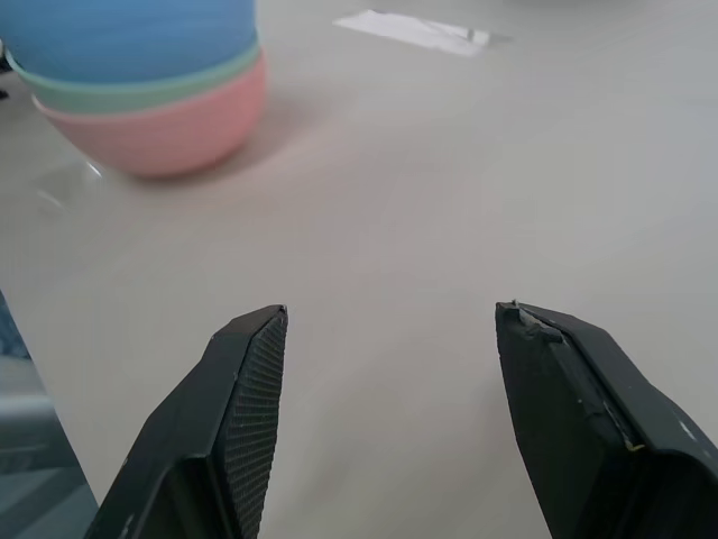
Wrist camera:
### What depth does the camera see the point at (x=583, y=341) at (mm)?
About 72mm

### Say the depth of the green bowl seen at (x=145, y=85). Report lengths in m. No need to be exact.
About 0.22m

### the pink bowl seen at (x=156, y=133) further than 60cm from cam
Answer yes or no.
No

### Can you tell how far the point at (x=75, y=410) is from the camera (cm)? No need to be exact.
About 17cm

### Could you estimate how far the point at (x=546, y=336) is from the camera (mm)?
About 75mm

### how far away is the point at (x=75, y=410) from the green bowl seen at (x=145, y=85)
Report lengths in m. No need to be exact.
About 0.15m

